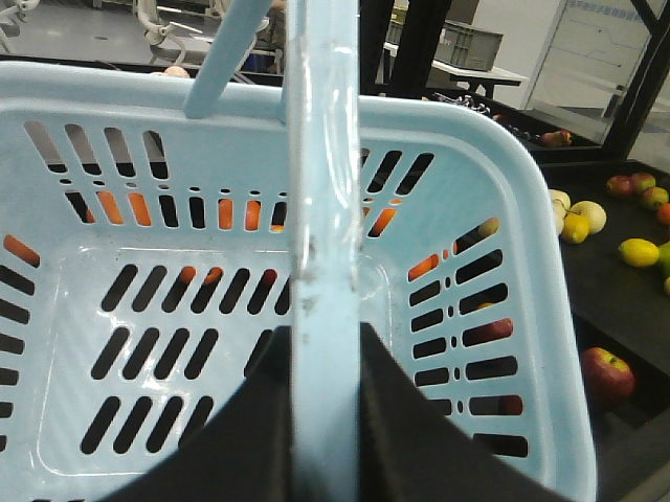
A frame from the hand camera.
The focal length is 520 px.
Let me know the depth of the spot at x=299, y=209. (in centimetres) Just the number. 10.1
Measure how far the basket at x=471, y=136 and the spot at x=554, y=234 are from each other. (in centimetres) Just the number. 5.8
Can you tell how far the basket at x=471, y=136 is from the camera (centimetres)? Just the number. 24.1
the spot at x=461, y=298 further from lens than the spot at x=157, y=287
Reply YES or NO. NO
